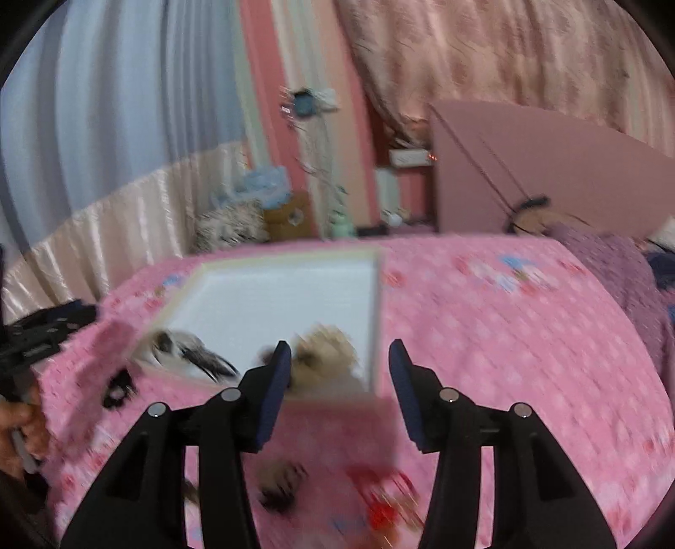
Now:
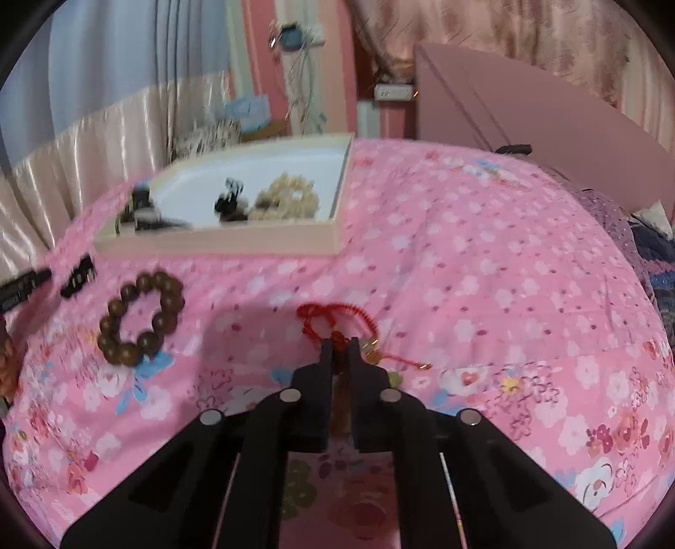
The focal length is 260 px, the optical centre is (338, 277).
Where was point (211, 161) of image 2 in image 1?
[238, 268]
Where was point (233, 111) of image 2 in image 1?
[253, 184]
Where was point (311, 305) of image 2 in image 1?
[359, 469]
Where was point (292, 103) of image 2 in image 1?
[311, 174]
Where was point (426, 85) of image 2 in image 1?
[442, 148]
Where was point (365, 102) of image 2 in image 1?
[382, 170]
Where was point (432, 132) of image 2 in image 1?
[452, 199]
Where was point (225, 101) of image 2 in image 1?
[243, 172]
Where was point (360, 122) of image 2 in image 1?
[380, 192]
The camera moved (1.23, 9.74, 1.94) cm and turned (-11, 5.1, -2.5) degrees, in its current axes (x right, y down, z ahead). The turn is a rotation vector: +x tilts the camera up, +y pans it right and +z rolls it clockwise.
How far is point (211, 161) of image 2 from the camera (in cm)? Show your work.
In image 1: (238, 268)
Lens distortion: too large to triangulate
Depth: about 38.8 cm
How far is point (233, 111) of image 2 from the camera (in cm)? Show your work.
In image 1: (253, 184)
Lens distortion: too large to triangulate
Depth: about 86.9 cm
